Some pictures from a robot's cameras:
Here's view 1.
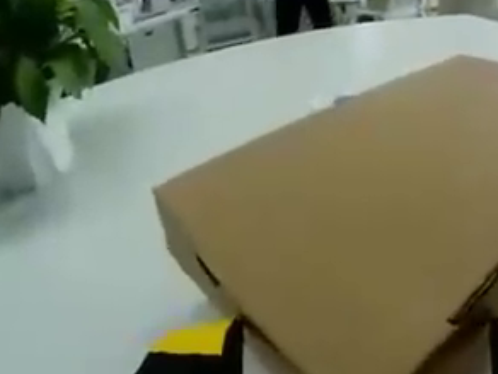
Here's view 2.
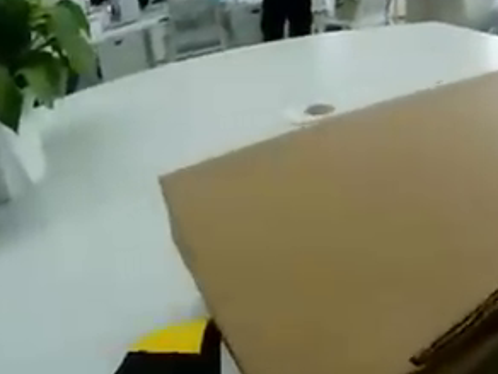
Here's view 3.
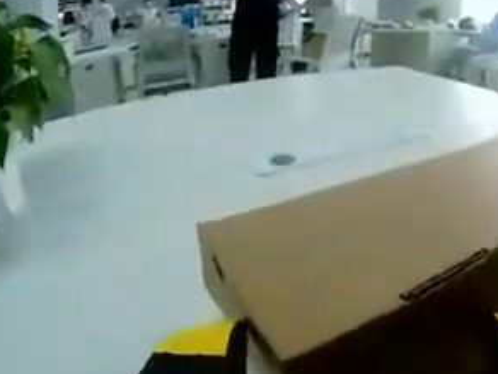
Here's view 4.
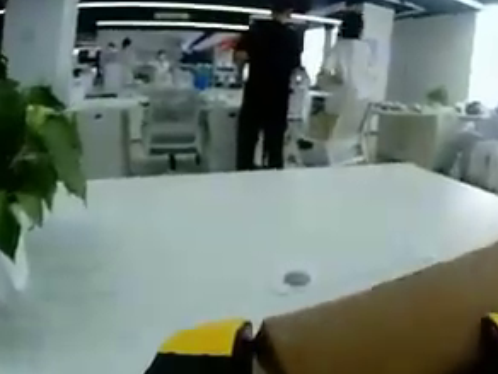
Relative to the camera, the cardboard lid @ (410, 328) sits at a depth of 4 inches.
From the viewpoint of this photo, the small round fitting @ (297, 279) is 20 inches away.
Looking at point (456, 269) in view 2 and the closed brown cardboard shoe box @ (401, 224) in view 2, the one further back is the closed brown cardboard shoe box @ (401, 224) in view 2.
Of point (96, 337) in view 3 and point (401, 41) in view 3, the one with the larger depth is point (401, 41) in view 3.
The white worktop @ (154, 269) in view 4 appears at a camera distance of 22 inches.
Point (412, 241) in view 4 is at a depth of 24 inches.
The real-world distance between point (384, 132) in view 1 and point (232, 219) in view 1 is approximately 4 inches.
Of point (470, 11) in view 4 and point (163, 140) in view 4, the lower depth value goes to point (163, 140) in view 4.
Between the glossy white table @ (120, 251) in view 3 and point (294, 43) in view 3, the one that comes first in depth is the glossy white table @ (120, 251) in view 3.
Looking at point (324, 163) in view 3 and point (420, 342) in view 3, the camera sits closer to point (420, 342) in view 3.
